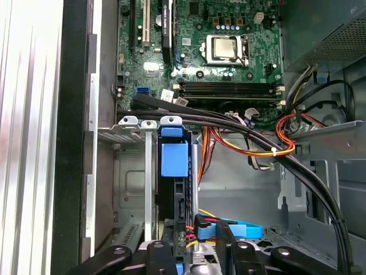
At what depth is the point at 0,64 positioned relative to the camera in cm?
33.7

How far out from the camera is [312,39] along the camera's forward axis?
28.1 centimetres

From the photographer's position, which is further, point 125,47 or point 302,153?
point 125,47

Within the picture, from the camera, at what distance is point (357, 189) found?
0.846ft

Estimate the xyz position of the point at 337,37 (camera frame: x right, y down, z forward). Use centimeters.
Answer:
(17.6, -11.7, 25.5)

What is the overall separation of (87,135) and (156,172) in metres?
0.060

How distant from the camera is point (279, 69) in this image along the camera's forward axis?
342 millimetres

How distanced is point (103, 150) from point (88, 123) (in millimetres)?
105

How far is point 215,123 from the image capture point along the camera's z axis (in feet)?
0.859

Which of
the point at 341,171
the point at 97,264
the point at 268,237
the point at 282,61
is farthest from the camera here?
the point at 282,61

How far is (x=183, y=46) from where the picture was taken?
33.6cm

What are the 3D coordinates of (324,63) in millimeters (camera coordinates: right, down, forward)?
(204, -111, 323)

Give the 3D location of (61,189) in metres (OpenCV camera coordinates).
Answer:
(-0.084, 0.034, 0.155)

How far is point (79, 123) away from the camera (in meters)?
0.161

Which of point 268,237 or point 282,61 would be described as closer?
point 268,237

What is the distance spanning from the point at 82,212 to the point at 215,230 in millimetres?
93

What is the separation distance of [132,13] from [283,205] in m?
0.338

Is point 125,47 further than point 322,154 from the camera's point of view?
Yes

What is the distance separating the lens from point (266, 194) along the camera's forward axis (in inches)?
13.30

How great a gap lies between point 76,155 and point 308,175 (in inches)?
8.50

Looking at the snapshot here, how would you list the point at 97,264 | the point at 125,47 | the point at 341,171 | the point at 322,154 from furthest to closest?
the point at 125,47
the point at 341,171
the point at 322,154
the point at 97,264

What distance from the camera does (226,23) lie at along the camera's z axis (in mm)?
340

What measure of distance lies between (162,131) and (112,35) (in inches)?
7.78
